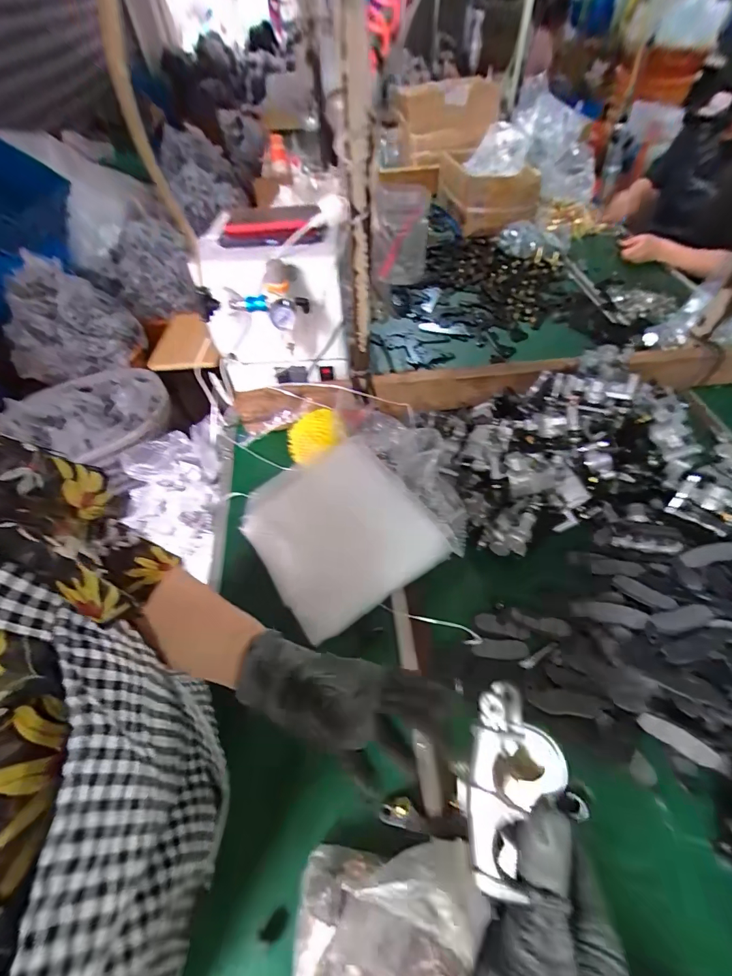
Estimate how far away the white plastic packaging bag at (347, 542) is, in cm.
56.1
